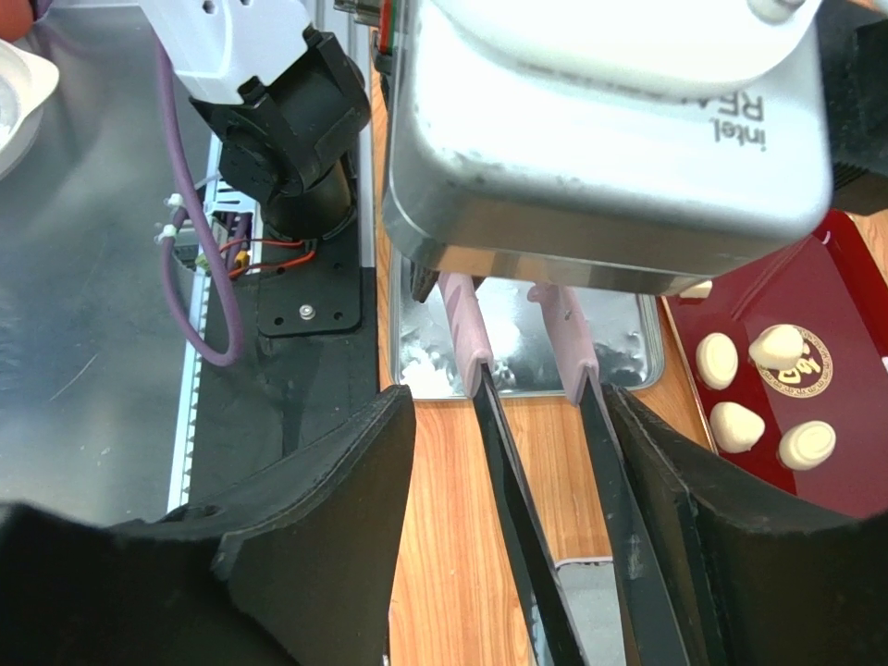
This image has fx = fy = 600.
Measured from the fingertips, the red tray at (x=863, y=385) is 36.1cm away.
